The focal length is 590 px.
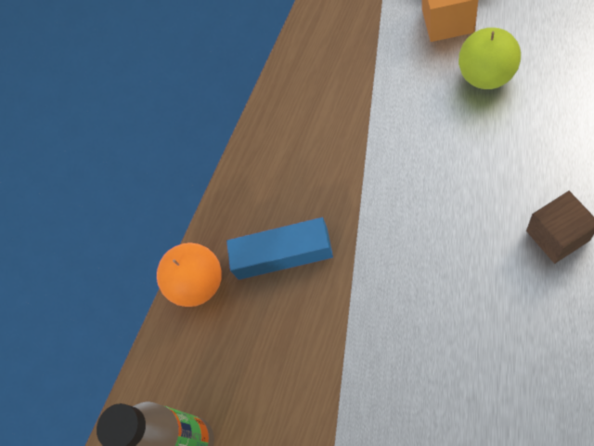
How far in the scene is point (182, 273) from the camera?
1.769 ft

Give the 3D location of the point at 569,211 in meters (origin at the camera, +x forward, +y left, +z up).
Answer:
(0.504, -0.236, 0.010)

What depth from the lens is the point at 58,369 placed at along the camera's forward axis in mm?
1564

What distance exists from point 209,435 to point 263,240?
0.595 ft

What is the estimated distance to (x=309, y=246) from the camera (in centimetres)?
55.4

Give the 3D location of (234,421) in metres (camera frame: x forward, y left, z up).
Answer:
(0.529, 0.056, -0.178)

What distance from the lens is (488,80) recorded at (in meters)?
0.583

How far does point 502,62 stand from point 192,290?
369 mm

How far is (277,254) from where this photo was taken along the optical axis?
1.828ft

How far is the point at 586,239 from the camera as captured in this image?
51.2cm

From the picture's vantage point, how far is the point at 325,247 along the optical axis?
55.0 cm

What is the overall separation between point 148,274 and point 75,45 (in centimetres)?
93.2

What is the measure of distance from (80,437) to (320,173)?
118.0 centimetres

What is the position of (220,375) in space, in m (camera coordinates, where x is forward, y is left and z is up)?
(0.549, 0.071, -0.142)

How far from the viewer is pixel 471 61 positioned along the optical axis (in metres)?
0.581

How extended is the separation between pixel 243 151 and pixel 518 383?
360 mm

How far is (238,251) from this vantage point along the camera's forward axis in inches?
22.31

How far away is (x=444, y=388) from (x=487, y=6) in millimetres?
429
